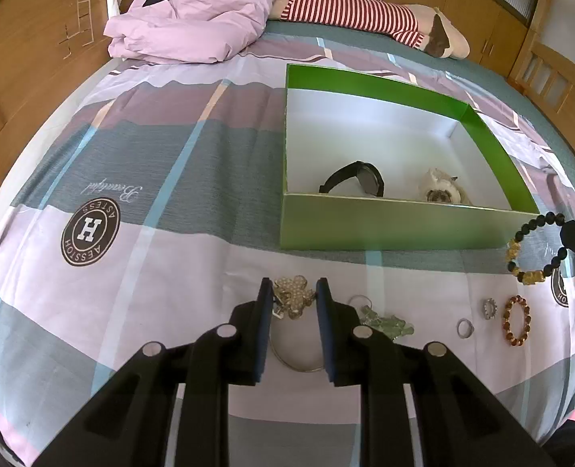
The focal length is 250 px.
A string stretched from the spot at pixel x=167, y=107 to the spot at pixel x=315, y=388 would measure 15 inches.
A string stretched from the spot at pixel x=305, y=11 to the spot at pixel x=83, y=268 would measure 38 inches.
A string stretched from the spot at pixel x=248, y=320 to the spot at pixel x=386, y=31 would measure 42 inches.
